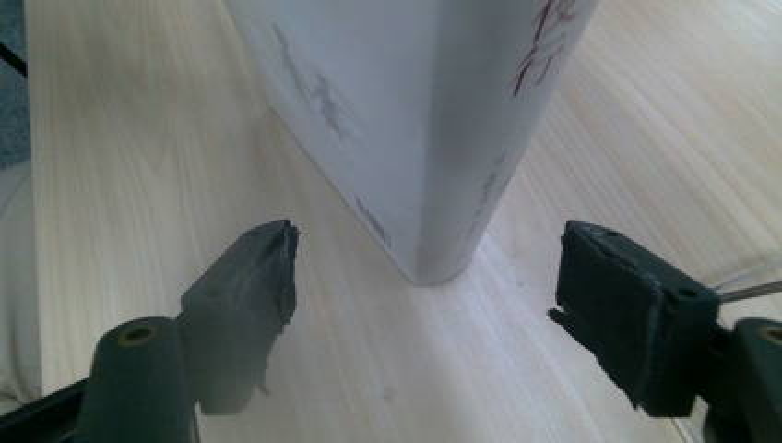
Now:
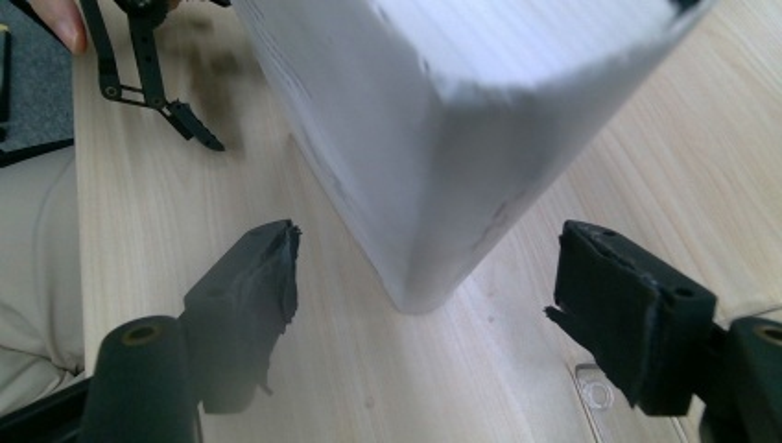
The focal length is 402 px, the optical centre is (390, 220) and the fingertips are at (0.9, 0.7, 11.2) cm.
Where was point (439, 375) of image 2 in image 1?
[469, 353]
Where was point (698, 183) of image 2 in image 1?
[726, 116]
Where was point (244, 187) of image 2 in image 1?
[223, 166]
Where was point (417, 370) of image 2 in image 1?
[442, 349]
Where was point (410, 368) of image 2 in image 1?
[433, 348]
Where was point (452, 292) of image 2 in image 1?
[471, 258]
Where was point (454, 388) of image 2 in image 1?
[488, 366]
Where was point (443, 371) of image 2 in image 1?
[472, 348]
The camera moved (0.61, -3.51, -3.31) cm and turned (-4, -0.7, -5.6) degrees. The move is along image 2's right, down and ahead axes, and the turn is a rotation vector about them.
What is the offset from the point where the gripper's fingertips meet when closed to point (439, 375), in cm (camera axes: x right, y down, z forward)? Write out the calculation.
Match in image 1: (469, 353)
Lens distortion: small
Without the rotation = (469, 353) rotated by (4, 0.7, 5.6) degrees = (461, 330)
Parallax in y = 330 - 375 = -45 px
Pixels from centre = 330 - 220 = 110 px
Depth = (focal length * move down - pixels from centre * move ahead) / parallax = (402 * (-3.51) - 110 * (-3.31)) / (-45) = (-1411.02 - (-364.1)) / (-45) = -1046.92 / (-45) = 23.3 cm
Right of the camera = (x - centre x) * depth / focal length = (439 - 390) * 23.3 / 402 = 2.8 cm
Down from the camera = (y - centre y) * depth / focal length = (375 - 220) * 23.3 / 402 = 9.0 cm
From the fingertips = (right, down, depth) - fingertips = (2.8, 9.0, 23.3) - (0.9, 0.7, 11.2) = (1.9, 8.3, 12.1) cm
Between the fingers? no
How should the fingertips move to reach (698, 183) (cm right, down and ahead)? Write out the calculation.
Match in image 1: (726, 116)
Lens distortion: small
Without the rotation = (726, 116) rotated by (4, 0.7, 5.6) degrees = (751, 119)
Parallax in y = 119 - 183 = -64 px
Pixels from centre = 119 - 220 = -101 px
Depth = (focal length * move down - pixels from centre * move ahead) / parallax = (402 * (-3.51) - (-101) * (-3.31)) / (-64) = (-1411.02 - 334.31) / (-64) = -1745.33 / (-64) = 27.3 cm
Right of the camera ~ 21.2 cm
Down from the camera ~ -2.6 cm
From the fingertips = (right, down, depth) - fingertips = (21.2, -2.6, 27.3) - (0.9, 0.7, 11.2) = (20.3, -3.3, 16.1) cm
Between the fingers? no
